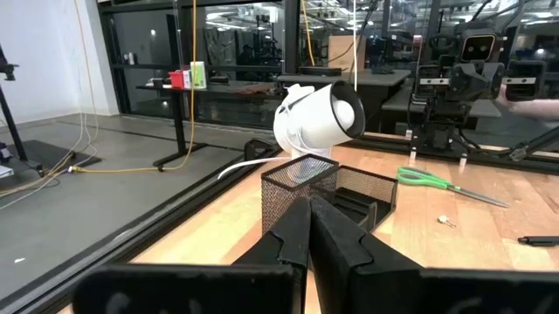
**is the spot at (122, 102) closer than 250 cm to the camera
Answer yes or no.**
no

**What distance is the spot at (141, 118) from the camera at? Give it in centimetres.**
Roughly 461.2 cm.

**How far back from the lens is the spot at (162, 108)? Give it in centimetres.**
Close to 442.1 cm.

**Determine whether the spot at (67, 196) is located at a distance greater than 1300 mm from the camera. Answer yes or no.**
yes

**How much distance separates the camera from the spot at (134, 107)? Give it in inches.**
183.8 in from the camera.

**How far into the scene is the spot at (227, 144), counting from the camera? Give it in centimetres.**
Roughly 339.9 cm.

